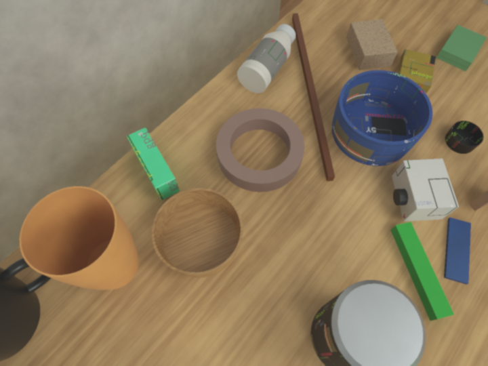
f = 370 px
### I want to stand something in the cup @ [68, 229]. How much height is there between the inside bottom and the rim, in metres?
0.116

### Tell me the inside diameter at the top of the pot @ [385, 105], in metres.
0.104

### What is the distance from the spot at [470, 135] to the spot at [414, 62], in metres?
0.131

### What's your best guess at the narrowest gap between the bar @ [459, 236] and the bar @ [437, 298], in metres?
0.017

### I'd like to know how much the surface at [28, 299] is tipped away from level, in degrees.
84

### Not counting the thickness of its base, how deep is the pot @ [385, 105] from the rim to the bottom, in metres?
0.054

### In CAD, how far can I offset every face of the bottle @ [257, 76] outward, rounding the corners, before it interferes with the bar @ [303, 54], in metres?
0.009

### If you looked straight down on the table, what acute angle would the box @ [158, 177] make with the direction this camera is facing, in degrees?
31

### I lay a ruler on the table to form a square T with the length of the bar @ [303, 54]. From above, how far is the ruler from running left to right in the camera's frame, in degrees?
6

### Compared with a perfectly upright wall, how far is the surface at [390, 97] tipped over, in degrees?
4

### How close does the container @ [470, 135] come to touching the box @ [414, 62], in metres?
0.065

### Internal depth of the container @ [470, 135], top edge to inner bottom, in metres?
0.015

